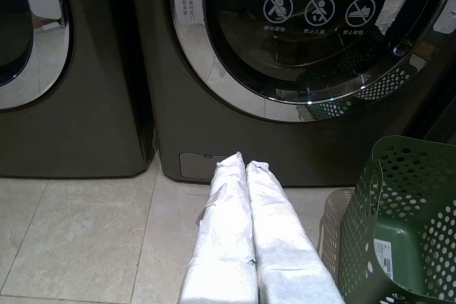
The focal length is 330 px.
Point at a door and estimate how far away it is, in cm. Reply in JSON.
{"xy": [311, 48], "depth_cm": 67.8}
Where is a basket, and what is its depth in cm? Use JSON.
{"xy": [439, 233], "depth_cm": 85.5}
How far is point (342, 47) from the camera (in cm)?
67.1
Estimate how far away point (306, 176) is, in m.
1.01
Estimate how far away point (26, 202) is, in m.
1.04
